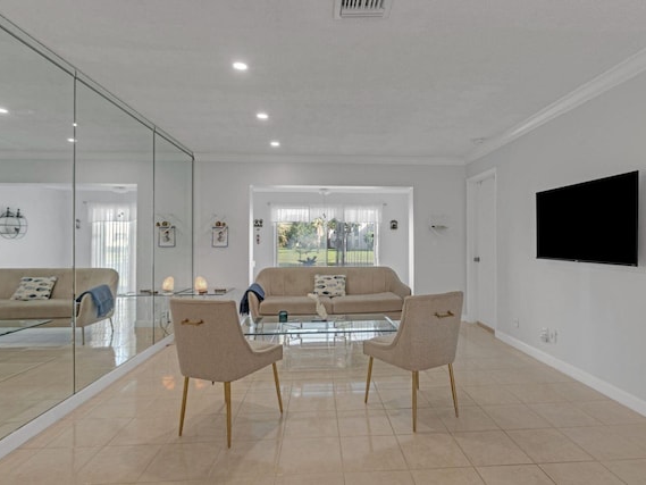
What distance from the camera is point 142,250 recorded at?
4.20 m

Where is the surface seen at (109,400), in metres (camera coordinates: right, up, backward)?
(-1.66, -1.23, -3.16)

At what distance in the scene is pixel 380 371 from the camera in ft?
12.3

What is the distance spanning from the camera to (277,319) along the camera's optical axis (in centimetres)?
439

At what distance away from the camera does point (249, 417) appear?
9.17 feet

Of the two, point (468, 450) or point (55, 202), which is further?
point (55, 202)

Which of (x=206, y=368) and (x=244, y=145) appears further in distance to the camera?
(x=244, y=145)

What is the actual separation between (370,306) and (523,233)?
6.42ft

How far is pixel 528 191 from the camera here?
4.20 metres

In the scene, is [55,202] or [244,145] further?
[244,145]

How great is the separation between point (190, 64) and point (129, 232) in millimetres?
1849

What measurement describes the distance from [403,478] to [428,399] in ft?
3.60

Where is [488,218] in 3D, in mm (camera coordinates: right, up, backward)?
(2296, 330, -5419)

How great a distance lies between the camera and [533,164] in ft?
13.5

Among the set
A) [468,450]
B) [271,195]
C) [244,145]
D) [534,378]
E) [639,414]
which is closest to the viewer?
[468,450]

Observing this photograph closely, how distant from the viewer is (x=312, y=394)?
126 inches

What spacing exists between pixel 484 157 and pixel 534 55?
276cm

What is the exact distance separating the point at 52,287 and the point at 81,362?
2.16 feet

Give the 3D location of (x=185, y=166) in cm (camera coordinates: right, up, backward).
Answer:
(-186, 103, -548)

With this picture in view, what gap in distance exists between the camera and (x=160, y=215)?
4.65 metres

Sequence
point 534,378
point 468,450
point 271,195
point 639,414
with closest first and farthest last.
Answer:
point 468,450 → point 639,414 → point 534,378 → point 271,195

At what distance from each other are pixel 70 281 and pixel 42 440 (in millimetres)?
1043

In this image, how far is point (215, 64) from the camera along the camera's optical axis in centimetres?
289
